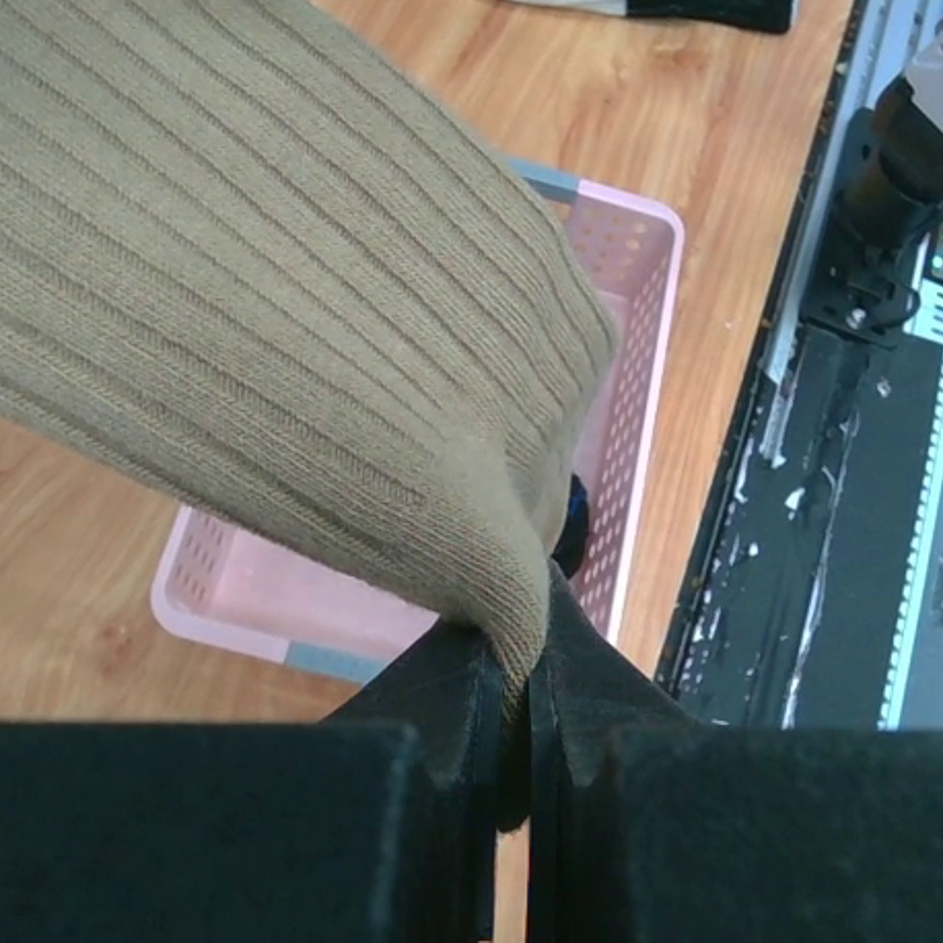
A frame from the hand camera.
In the gripper's forward direction, the gap from the tips to the pink basket at (246, 598) measures 16.2 centimetres.
The left/right gap between the gripper fingers and the pink basket at (246, 598) measures 15.1 centimetres left.
The left/right displacement of the tan sock at (77, 165) relative to the tool tip is 4.6 centimetres left.
